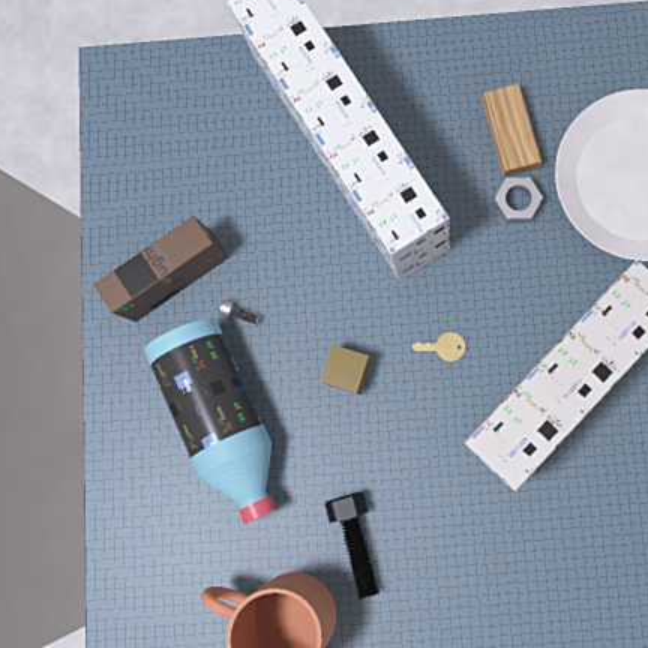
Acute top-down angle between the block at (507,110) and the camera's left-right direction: 76 degrees
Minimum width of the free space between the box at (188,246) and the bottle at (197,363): 0.038 m
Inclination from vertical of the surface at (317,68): 90 degrees
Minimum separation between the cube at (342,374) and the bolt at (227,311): 0.075 m
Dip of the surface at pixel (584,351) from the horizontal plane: 0 degrees
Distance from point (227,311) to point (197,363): 0.075 m
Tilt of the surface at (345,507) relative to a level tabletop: 2 degrees
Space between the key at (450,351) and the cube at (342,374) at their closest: 0.039 m
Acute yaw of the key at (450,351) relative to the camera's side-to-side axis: 16 degrees
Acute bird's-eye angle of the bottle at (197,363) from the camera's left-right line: 65 degrees
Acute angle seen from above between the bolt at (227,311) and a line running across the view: 21 degrees
